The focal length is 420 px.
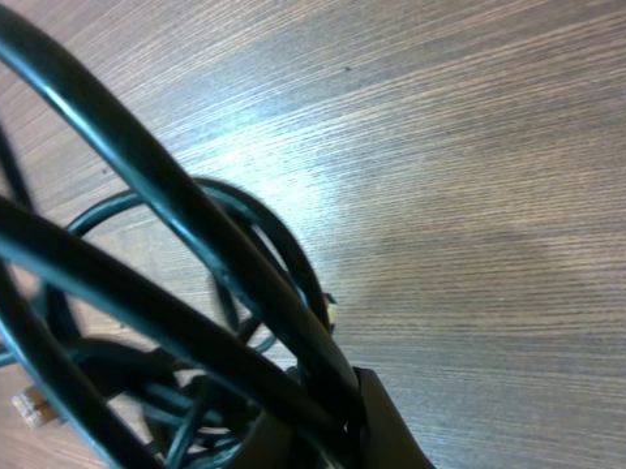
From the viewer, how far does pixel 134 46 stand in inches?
13.92

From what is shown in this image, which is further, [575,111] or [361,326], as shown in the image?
[361,326]

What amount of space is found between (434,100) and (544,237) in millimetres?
93

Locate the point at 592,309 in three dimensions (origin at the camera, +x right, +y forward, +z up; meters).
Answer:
(0.138, 0.200, -0.037)

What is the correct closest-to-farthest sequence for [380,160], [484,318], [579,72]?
[579,72]
[484,318]
[380,160]

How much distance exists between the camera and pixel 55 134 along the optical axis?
0.430 m

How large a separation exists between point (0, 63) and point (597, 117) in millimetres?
563

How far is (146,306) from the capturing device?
2.44 inches

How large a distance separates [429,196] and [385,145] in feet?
0.132

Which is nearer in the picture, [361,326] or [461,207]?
[461,207]

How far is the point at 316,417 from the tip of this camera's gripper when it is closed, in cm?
2.3

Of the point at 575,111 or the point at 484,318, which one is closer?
the point at 575,111

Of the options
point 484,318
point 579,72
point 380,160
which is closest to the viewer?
point 579,72

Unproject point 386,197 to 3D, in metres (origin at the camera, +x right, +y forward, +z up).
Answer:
(0.044, 0.251, 0.022)

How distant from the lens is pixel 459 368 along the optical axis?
0.785ft

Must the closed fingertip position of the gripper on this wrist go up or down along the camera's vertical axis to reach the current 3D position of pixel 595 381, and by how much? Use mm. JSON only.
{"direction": "down", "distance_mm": 39}

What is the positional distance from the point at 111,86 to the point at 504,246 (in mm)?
345

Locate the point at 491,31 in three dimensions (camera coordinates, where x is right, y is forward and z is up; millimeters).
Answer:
(91, 211, 104)

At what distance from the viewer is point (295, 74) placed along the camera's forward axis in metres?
0.275

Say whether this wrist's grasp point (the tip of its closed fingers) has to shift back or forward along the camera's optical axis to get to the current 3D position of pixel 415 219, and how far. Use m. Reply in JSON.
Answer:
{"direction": "forward", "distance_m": 0.148}

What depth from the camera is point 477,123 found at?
0.719ft

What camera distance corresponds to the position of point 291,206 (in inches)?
11.36

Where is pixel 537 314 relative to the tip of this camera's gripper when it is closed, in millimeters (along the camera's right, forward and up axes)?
(113, 119, -7)

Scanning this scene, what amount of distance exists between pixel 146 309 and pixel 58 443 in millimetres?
563

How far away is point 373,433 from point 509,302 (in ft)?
0.604

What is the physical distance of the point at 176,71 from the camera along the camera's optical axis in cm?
33.2

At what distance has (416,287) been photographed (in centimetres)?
24.7
